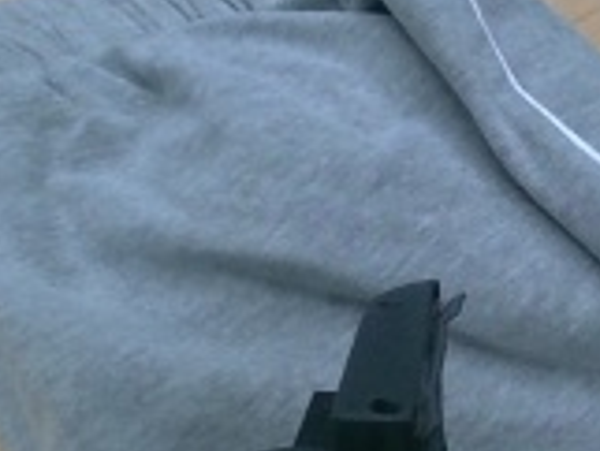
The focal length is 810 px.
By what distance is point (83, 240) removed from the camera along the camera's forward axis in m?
0.205

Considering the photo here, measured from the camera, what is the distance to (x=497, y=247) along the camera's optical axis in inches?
6.94

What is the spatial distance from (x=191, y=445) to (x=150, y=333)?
2.8 cm

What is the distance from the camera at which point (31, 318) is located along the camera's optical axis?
18.8 cm

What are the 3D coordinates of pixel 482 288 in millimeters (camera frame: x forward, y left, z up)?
(174, -40, -14)

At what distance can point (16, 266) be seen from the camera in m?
0.200

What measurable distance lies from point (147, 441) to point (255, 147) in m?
0.071

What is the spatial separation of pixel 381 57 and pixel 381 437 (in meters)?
0.161

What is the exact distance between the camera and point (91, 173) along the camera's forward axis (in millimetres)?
215

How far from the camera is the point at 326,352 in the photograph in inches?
7.04

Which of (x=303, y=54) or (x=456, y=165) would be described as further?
(x=303, y=54)

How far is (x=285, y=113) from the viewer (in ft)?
0.664

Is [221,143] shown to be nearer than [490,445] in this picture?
No

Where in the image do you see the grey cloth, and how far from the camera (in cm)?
(285,229), 18.6 cm

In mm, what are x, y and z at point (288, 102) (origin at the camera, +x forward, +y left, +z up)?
(206, 2, 30)

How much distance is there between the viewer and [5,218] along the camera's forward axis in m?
0.209

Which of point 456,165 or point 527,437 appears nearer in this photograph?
point 527,437
